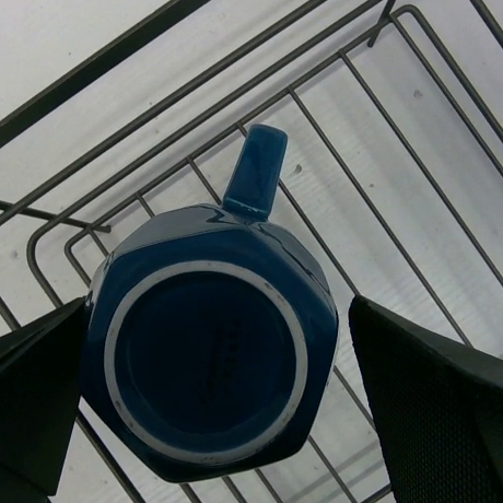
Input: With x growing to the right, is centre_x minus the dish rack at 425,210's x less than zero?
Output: yes
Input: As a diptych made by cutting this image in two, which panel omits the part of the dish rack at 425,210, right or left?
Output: left
